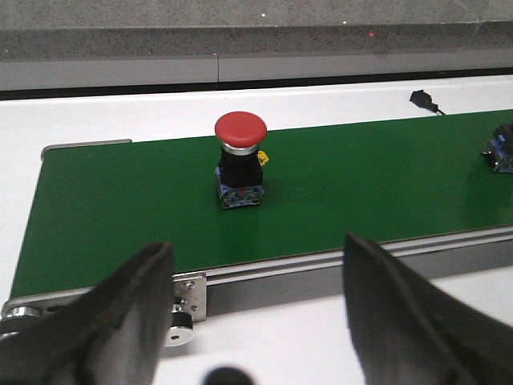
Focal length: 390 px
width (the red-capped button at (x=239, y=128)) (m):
0.036
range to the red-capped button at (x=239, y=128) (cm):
27.7
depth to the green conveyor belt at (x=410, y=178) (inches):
14.2
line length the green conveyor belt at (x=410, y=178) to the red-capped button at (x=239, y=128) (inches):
7.0
